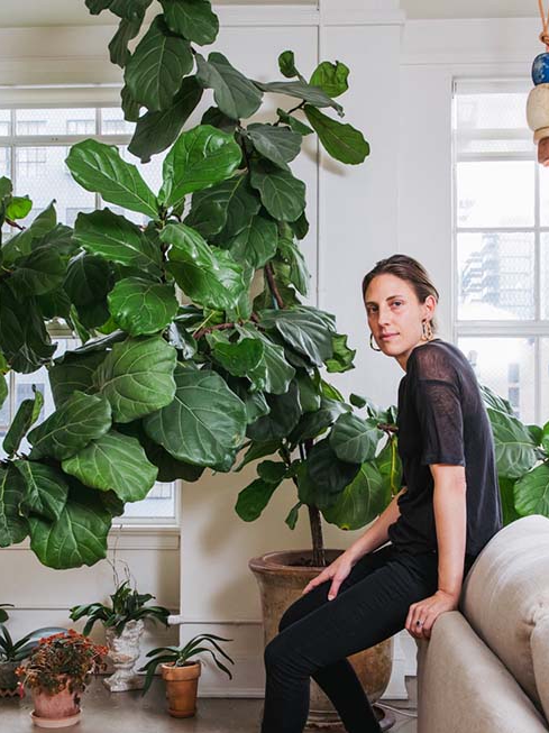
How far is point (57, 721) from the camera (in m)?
3.057
